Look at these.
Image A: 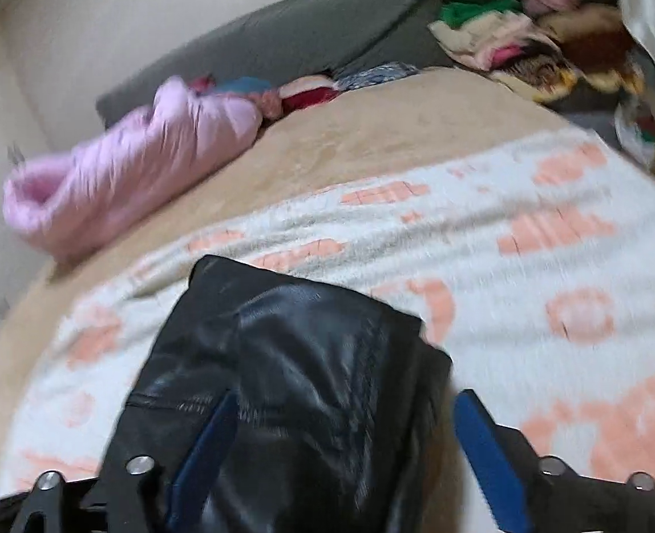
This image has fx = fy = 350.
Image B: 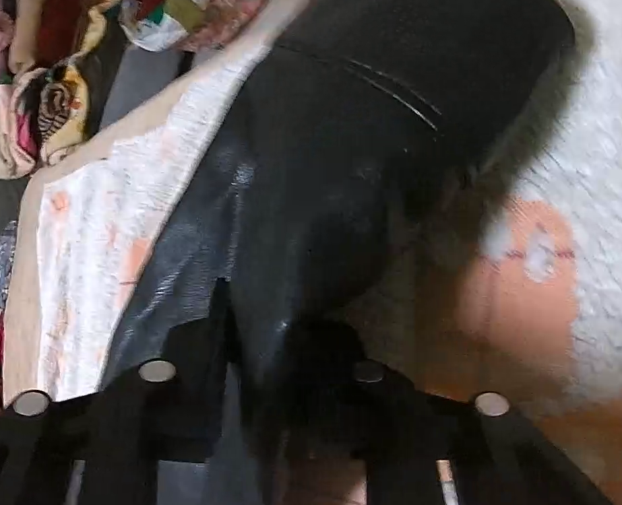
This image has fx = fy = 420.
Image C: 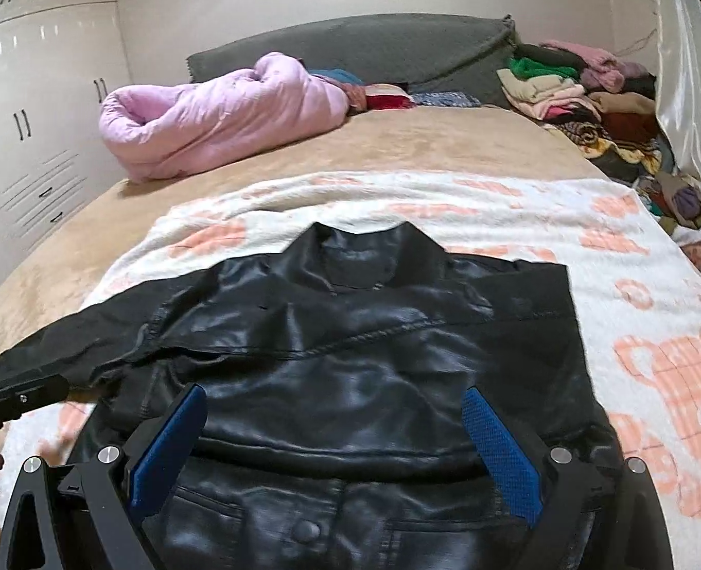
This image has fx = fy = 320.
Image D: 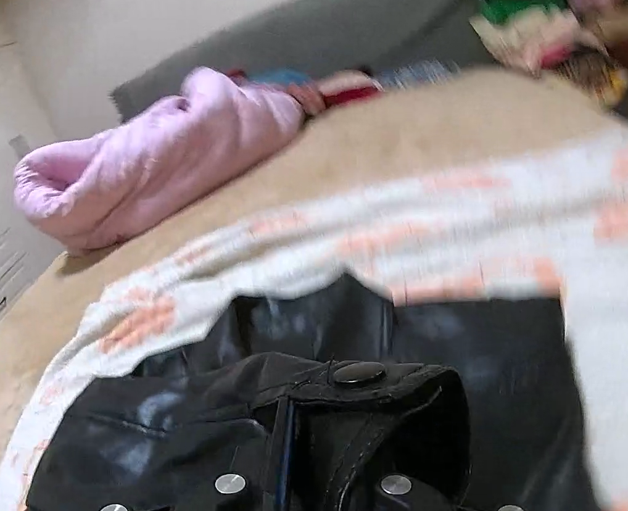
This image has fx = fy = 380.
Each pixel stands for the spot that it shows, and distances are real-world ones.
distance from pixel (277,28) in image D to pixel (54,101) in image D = 1.82 m
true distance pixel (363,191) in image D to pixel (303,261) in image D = 0.19 m
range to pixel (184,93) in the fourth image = 1.30 m
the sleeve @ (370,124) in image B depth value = 0.08 m
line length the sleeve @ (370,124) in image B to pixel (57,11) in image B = 1.67 m
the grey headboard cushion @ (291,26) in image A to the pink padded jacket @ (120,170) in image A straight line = 1.31 m
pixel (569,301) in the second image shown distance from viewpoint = 0.09 m
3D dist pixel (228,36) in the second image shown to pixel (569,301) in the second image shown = 1.36 m
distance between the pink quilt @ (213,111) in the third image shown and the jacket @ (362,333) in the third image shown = 0.90 m
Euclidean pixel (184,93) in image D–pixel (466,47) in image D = 1.32 m
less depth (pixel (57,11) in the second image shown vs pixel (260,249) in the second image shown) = pixel (260,249) in the second image shown
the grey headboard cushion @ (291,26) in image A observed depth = 1.58 m
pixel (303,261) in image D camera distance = 0.47 m
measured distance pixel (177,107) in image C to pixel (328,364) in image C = 0.96 m
